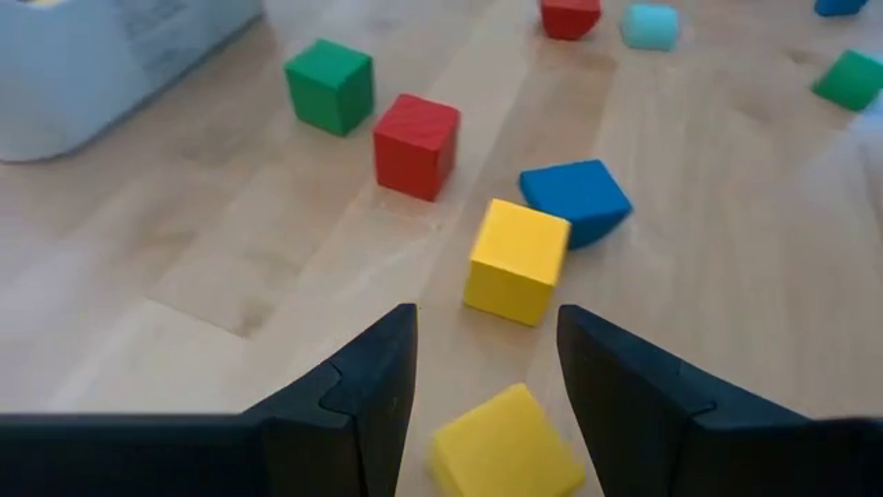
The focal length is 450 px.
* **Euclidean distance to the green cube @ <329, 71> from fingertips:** 15 centimeters
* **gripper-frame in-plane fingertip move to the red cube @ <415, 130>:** Left 2 centimeters, up 4 centimeters
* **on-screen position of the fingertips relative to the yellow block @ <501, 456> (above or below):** Above
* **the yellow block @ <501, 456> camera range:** 11 centimeters
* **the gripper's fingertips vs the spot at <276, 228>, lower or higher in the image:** Lower
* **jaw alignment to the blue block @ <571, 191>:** Right 4 centimeters, up 2 centimeters
